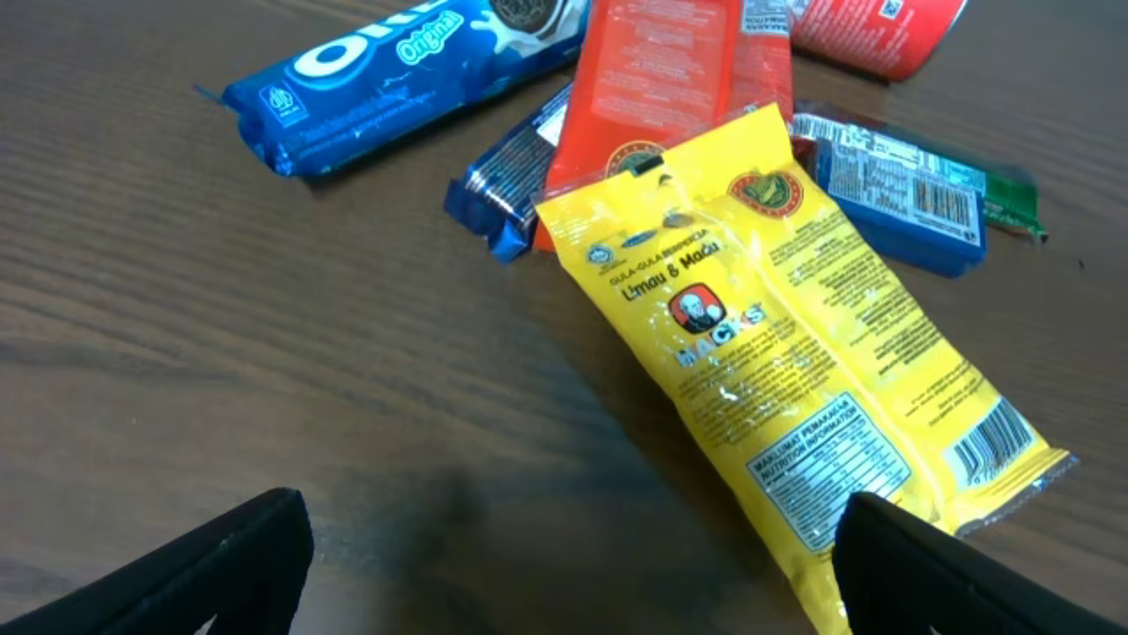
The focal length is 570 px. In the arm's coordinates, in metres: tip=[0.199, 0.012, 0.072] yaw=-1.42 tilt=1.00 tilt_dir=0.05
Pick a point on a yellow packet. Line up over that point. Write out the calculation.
Yellow packet: at (836, 404)
Where the gripper would land: (519, 579)
Offset right in the image: about 0.093 m
Offset up in the image: about 0.048 m
Image right, in the arm's axes = (cos(yaw), sin(yaw)) = (cos(-1.42), sin(-1.42)) = (0.150, -0.989)
Image up, in the arm's axes = (-sin(yaw), cos(yaw)) = (0.989, 0.150)
Move = offset right * image right + offset up * image up = 0.093 * (0.150, -0.989) + 0.048 * (0.989, 0.150) = (0.061, -0.085) m
Target = tip + move = (0.199, 0.012) + (0.061, -0.085) = (0.260, -0.073) m
Length of the move = sqrt(0.061^2 + (-0.085)^2) = 0.105 m
Lined up before the move (within 0.02 m)? 0.105 >= 0.02, so no
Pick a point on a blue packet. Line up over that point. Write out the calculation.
Blue packet: at (499, 186)
Where the gripper would land: (519, 579)
Offset right in the image: about -0.015 m
Offset up in the image: about 0.134 m
Image right, in the arm's axes = (cos(yaw), sin(yaw)) = (cos(-1.42), sin(-1.42)) = (0.150, -0.989)
Image up, in the arm's axes = (-sin(yaw), cos(yaw)) = (0.989, 0.150)
Move = offset right * image right + offset up * image up = -0.015 * (0.150, -0.989) + 0.134 * (0.989, 0.150) = (0.130, 0.035) m
Target = tip + move = (0.199, 0.012) + (0.130, 0.035) = (0.329, 0.047) m
Length of the move = sqrt(0.130^2 + 0.035^2) = 0.135 m
Lined up before the move (within 0.02 m)? 0.135 >= 0.02, so no
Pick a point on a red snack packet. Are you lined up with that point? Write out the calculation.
Red snack packet: at (682, 59)
Where the gripper would land: (519, 579)
Offset right in the image: about 0.053 m
Offset up in the image: about 0.187 m
Image right, in the arm's axes = (cos(yaw), sin(yaw)) = (cos(-1.42), sin(-1.42)) = (0.150, -0.989)
Image up, in the arm's axes = (-sin(yaw), cos(yaw)) = (0.989, 0.150)
Move = offset right * image right + offset up * image up = 0.053 * (0.150, -0.989) + 0.187 * (0.989, 0.150) = (0.193, -0.024) m
Target = tip + move = (0.199, 0.012) + (0.193, -0.024) = (0.392, -0.012) m
Length of the move = sqrt(0.193^2 + (-0.024)^2) = 0.194 m
Lined up (within 0.02 m)? 0.194 >= 0.02, so no
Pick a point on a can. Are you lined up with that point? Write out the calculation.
Can: at (878, 36)
Where the gripper would land: (519, 579)
Offset right in the image: about 0.160 m
Offset up in the image: about 0.240 m
Image right, in the arm's axes = (cos(yaw), sin(yaw)) = (cos(-1.42), sin(-1.42)) = (0.150, -0.989)
Image up, in the arm's axes = (-sin(yaw), cos(yaw)) = (0.989, 0.150)
Move = offset right * image right + offset up * image up = 0.160 * (0.150, -0.989) + 0.240 * (0.989, 0.150) = (0.261, -0.122) m
Target = tip + move = (0.199, 0.012) + (0.261, -0.122) = (0.460, -0.110) m
Length of the move = sqrt(0.261^2 + (-0.122)^2) = 0.288 m
Lined up (within 0.02 m)? 0.288 >= 0.02, so no
